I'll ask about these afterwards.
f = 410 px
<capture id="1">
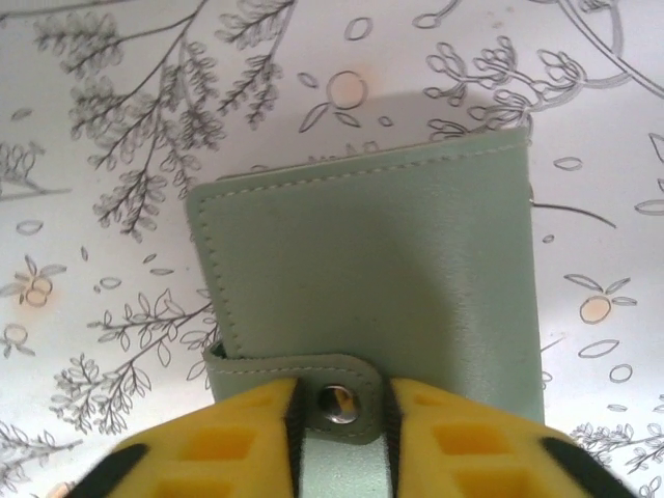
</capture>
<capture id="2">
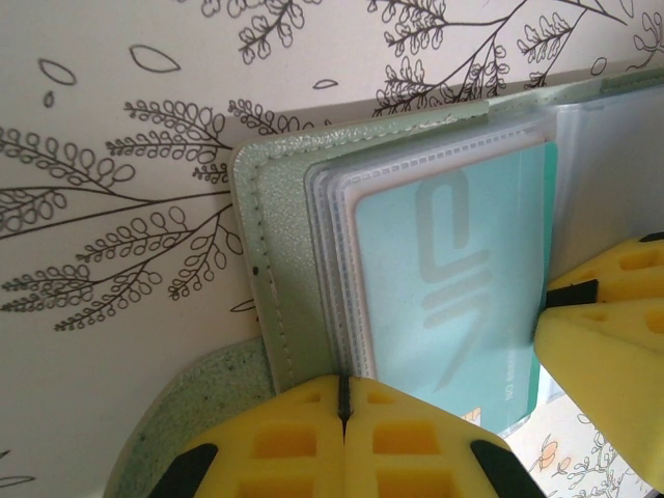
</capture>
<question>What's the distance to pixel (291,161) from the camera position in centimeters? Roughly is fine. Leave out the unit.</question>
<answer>7</answer>
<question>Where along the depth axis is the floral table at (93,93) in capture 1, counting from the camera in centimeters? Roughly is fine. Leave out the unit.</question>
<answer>9</answer>
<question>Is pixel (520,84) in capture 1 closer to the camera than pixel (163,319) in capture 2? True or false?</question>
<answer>False</answer>
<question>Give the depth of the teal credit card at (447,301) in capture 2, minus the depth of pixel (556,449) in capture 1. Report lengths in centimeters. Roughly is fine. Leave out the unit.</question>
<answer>3</answer>
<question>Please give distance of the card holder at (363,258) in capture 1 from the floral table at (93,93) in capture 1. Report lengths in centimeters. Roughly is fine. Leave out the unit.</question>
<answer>7</answer>
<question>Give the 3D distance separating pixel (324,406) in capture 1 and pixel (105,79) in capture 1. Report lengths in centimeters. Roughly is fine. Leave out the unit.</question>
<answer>9</answer>
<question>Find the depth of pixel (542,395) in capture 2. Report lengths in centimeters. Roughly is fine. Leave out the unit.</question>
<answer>14</answer>
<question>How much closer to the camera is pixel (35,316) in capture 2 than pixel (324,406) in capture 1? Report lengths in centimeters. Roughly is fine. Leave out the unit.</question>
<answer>2</answer>
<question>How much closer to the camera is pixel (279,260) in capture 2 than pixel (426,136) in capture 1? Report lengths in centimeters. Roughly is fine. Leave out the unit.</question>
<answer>2</answer>
